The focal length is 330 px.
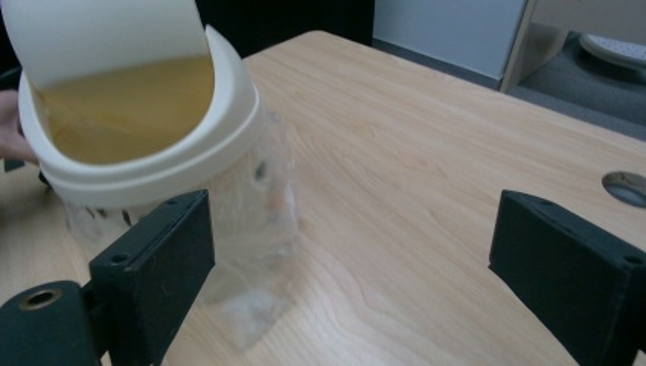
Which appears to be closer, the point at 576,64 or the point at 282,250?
the point at 282,250

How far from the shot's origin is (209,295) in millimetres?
229

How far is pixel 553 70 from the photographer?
158.4 cm

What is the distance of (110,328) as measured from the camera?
0.061 m

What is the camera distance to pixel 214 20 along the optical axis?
1.386 metres

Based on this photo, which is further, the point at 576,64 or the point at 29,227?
the point at 576,64

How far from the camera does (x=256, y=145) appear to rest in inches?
8.11

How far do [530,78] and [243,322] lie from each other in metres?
1.775

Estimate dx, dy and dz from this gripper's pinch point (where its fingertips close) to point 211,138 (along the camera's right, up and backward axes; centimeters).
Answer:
(-6.7, 3.0, -6.0)

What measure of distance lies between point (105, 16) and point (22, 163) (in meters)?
0.375

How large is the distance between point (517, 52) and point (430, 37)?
0.395 m

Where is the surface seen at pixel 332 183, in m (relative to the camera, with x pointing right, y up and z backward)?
(0.011, -0.001, -0.345)

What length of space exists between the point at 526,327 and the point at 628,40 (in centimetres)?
135.3

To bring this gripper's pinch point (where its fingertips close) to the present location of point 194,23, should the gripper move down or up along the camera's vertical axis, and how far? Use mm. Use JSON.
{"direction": "up", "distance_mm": 90}

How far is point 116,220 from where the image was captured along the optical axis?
0.176 metres

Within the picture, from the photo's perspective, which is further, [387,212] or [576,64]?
[576,64]

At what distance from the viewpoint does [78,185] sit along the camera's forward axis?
0.539ft

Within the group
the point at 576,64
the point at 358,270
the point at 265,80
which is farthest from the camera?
the point at 576,64

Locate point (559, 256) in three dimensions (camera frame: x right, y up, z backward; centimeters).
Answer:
(5.3, -1.6, -7.3)

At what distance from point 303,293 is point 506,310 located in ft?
0.493

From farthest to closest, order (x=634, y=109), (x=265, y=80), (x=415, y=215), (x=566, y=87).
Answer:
(x=566, y=87), (x=634, y=109), (x=265, y=80), (x=415, y=215)

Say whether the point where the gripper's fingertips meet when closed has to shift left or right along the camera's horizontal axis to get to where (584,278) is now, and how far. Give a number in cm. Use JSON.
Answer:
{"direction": "right", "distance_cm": 4.5}

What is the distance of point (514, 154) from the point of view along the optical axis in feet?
1.166

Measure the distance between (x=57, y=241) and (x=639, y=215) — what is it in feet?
1.759

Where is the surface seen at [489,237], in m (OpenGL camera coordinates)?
(0.144, -0.047, -0.284)

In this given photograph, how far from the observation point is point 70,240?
318 mm

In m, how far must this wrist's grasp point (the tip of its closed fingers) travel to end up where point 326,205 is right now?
0.213
